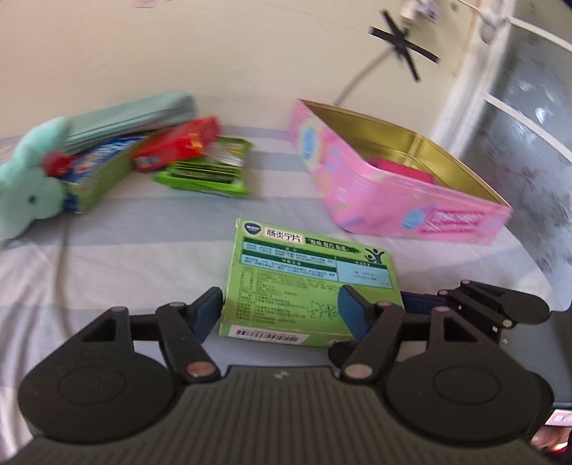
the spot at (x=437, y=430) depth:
3.6 cm
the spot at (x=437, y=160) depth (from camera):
46.1 cm
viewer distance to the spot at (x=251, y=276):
13.0 cm
